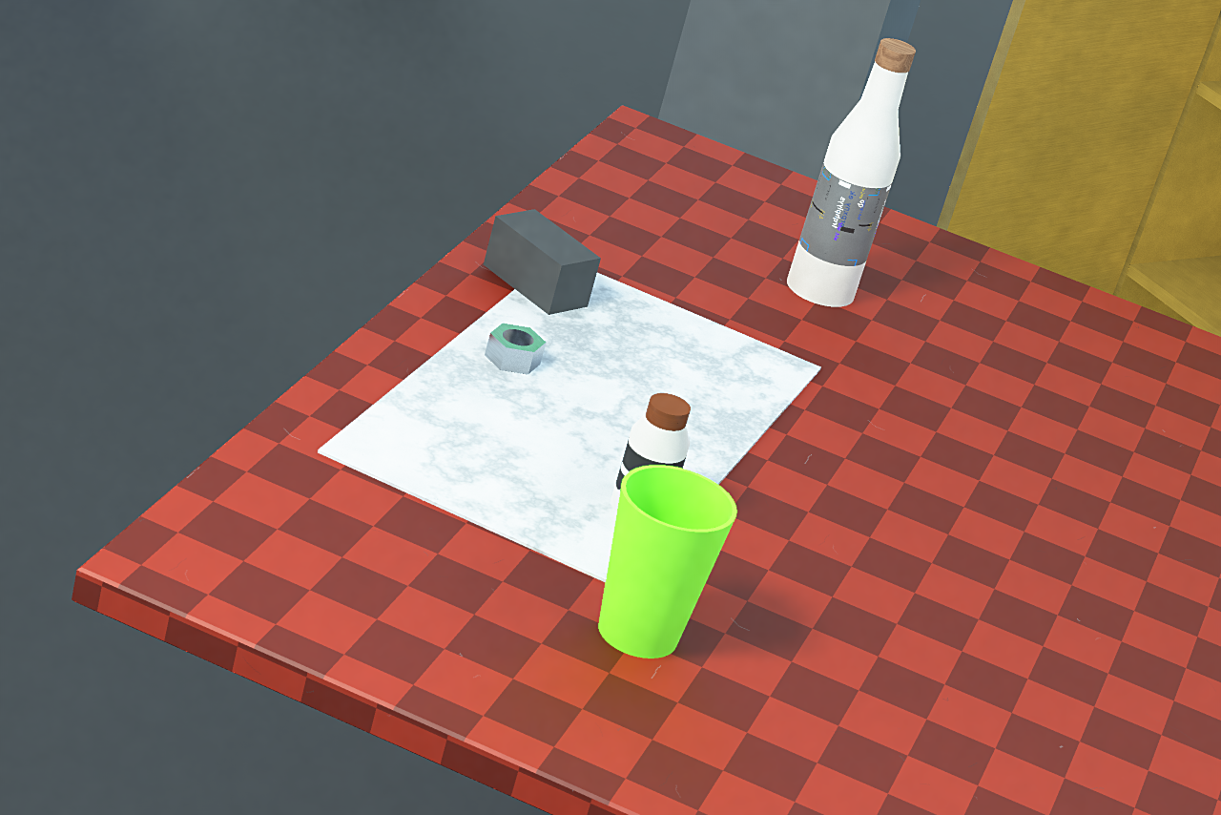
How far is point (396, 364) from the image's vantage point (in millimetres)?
2098

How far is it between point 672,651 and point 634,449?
0.17m

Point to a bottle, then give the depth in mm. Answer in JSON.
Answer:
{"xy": [853, 186], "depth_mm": 2310}

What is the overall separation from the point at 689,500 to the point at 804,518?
0.22 metres

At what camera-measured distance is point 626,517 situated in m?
1.80

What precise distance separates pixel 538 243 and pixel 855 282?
30.3 centimetres

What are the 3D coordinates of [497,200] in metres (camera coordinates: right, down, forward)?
(-0.158, -0.288, 3.866)

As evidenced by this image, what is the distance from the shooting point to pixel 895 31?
3.73 meters

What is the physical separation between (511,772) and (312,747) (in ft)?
3.38

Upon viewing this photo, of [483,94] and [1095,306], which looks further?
[483,94]

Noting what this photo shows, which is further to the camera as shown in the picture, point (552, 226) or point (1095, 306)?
point (1095, 306)

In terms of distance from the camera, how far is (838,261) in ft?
7.69

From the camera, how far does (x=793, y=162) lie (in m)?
3.74

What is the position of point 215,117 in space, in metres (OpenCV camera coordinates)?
(-0.552, -0.404, 3.873)

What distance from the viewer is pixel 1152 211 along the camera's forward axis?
3.02m

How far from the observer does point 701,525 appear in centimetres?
184.7

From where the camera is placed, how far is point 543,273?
221.7 cm

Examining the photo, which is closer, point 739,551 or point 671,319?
point 739,551

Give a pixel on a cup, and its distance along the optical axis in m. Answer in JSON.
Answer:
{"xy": [661, 556], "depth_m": 1.791}
